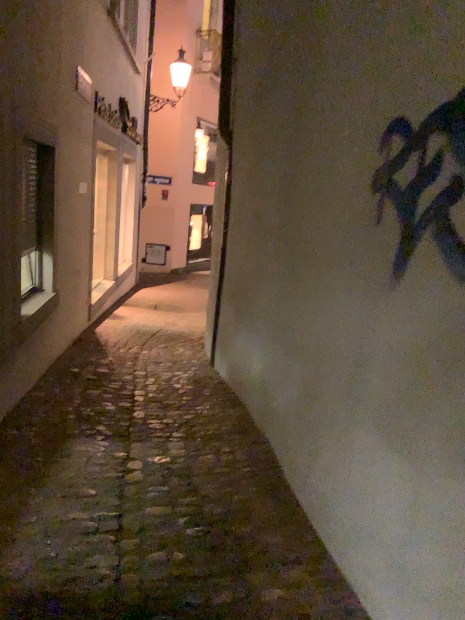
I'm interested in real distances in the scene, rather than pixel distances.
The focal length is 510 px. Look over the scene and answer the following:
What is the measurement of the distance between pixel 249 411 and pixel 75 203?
245 centimetres

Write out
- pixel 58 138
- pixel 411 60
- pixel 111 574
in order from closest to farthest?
pixel 411 60
pixel 111 574
pixel 58 138

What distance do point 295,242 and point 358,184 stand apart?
0.79m

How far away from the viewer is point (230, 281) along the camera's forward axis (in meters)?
4.59

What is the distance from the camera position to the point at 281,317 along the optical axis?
3.10m

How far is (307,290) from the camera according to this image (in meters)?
2.68

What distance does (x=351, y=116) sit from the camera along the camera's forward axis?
2229 mm

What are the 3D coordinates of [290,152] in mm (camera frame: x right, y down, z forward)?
(341, -870, 2963)

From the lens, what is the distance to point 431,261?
1600 mm

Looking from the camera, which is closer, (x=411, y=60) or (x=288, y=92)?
(x=411, y=60)

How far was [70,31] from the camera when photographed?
4.01 meters

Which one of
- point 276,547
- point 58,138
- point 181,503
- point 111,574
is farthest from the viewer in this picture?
point 58,138

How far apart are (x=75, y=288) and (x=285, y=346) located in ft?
8.71

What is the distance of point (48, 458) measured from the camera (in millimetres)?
2674

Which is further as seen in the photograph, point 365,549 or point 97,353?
point 97,353

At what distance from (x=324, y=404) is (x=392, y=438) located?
23.9 inches

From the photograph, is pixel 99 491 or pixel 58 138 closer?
pixel 99 491

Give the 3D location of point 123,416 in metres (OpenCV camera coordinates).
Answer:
(-0.71, 0.74, 3.37)

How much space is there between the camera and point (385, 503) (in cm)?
176

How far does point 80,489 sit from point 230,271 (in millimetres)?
2574

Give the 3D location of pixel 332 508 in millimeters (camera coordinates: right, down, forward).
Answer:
(423, 866, 2164)

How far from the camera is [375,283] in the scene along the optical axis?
1.96 meters

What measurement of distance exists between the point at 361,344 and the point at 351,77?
45.7 inches
